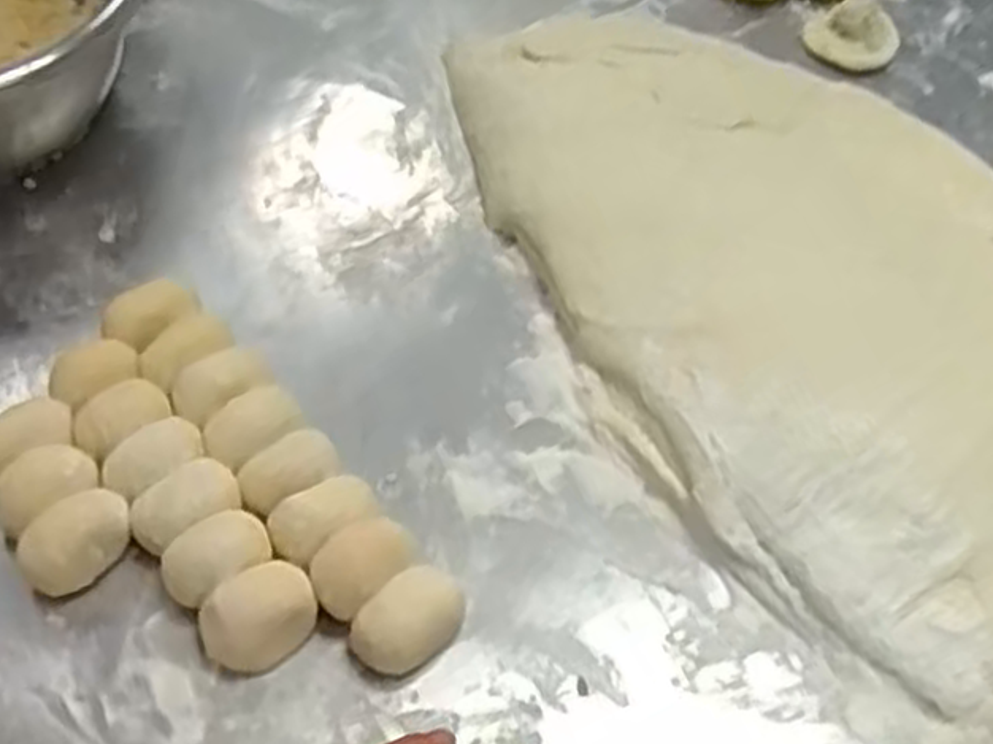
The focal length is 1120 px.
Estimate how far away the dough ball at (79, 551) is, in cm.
49.7
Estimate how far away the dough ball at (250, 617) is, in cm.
47.8
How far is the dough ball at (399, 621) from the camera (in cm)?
48.1
